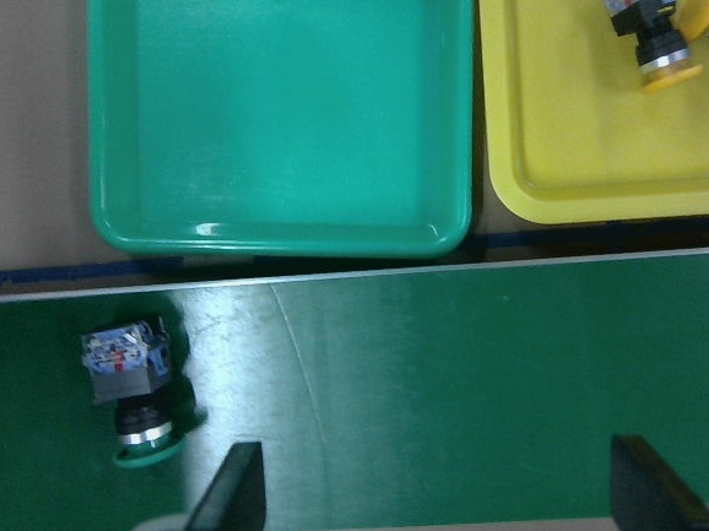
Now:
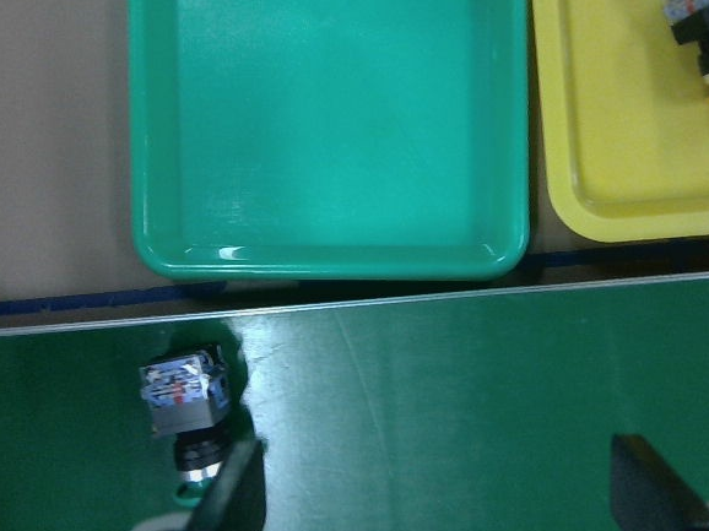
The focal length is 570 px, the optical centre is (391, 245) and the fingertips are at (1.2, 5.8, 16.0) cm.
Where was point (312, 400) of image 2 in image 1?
[250, 370]
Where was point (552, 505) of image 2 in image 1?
[475, 471]
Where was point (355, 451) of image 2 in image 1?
[290, 419]
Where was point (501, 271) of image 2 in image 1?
[443, 251]
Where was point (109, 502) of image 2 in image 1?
[55, 464]
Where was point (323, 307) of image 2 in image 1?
[262, 281]
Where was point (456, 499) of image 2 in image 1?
[386, 464]
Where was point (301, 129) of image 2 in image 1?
[257, 109]
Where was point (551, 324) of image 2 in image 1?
[475, 300]
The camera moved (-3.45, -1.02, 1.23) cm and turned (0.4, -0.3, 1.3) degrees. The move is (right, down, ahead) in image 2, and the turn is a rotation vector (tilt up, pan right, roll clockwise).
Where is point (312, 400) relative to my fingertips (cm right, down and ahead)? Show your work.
Match in image 1: (250, 370)
Lens distortion: small
Corrected for the turn = (250, 370) rotated by (-0.4, 0.3, -1.3) degrees = (256, 377)
Disparity in x = 256 - 312 = -56 px
Pixels from centre = 256 - 391 = -135 px
Depth = (focal length × move right - pixels from centre × move ahead) / disparity = (570 × (-3.45) - (-135) × 1.23) / (-56) = (-1966.5 - (-166.05)) / (-56) = -1800.45 / (-56) = 32.2 cm
Right of the camera = (x - centre x) × depth / focal length = (312 - 391) × 32.2 / 570 = -4.5 cm
Down from the camera = (y - centre y) × depth / focal length = (400 - 245) × 32.2 / 570 = 8.8 cm
Offset = (right, down, depth) - fingertips = (-4.5, 8.8, 32.2) - (1.2, 5.8, 16.0) = (-5.7, 3.0, 16.2) cm
Would the fingertips close on that exact spot? no
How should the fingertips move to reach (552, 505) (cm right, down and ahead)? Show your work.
Match in image 1: (475, 471)
Lens distortion: small
Corrected for the turn = (475, 471) rotated by (-0.4, 0.3, -1.3) degrees = (483, 474)
Disparity in x = 483 - 552 = -69 px
Pixels from centre = 483 - 391 = 92 px
Depth = (focal length × move right - pixels from centre × move ahead) / disparity = (570 × (-3.45) - 92 × 1.23) / (-69) = (-1966.5 - 113.16) / (-69) = -2079.66 / (-69) = 30.1 cm
Right of the camera = (x - centre x) × depth / focal length = (552 - 391) × 30.1 / 570 = 8.5 cm
Down from the camera = (y - centre y) × depth / focal length = (505 - 245) × 30.1 / 570 = 13.7 cm
Offset = (right, down, depth) - fingertips = (8.5, 13.7, 30.1) - (1.2, 5.8, 16.0) = (7.3, 7.9, 14.1) cm
Would the fingertips close on that exact spot? no
